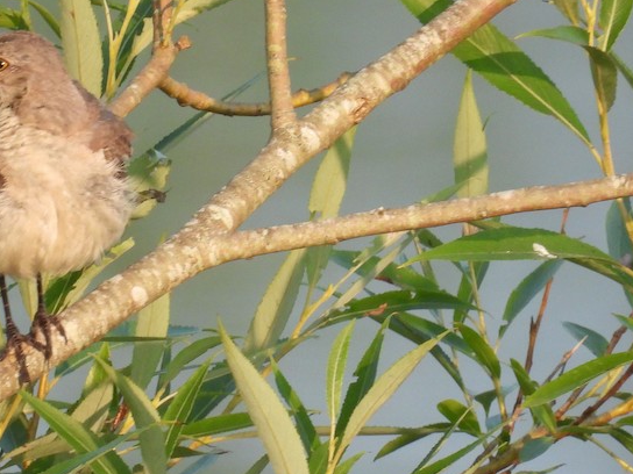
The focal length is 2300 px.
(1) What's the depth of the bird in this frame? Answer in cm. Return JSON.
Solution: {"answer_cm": 102.8}
